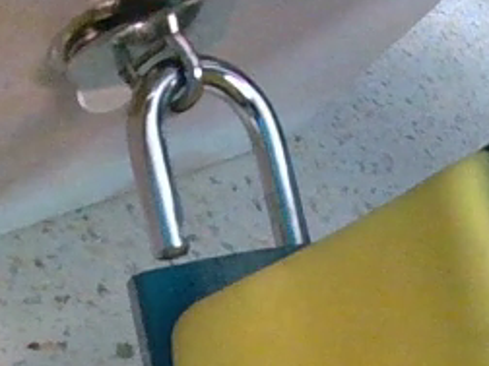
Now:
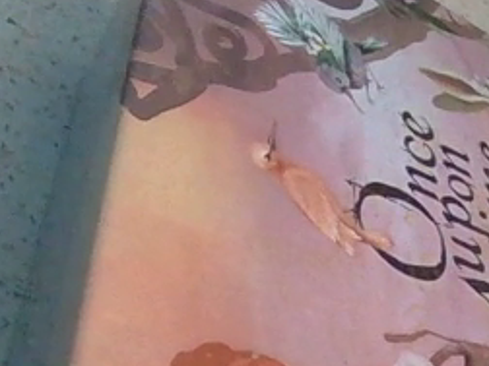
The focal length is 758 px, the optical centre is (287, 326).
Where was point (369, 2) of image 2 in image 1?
out of view
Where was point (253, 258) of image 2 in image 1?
out of view
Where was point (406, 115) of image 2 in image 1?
out of view
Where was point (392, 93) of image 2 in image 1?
out of view
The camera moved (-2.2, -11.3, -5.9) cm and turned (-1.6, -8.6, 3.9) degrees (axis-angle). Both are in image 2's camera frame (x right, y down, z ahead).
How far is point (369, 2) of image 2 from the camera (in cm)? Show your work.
Same point in image 1: out of view, so can't triangulate
Depth by eye: about 21.9 cm
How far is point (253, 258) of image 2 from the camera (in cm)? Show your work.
Same point in image 1: out of view, so can't triangulate
Depth by eye: about 14.7 cm
